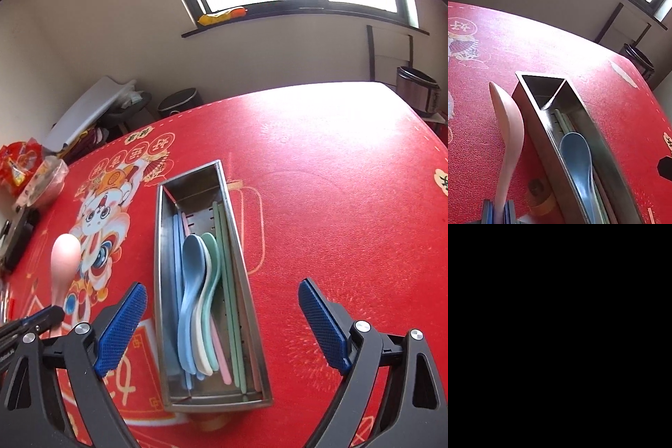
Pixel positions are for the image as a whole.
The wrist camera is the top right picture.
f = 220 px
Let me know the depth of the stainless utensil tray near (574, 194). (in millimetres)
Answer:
211 mm
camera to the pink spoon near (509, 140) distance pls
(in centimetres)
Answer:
11.0 cm
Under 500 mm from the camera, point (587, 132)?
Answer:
yes
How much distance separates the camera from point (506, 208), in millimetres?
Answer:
100 mm
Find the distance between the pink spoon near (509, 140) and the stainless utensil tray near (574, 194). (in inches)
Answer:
5.1 in
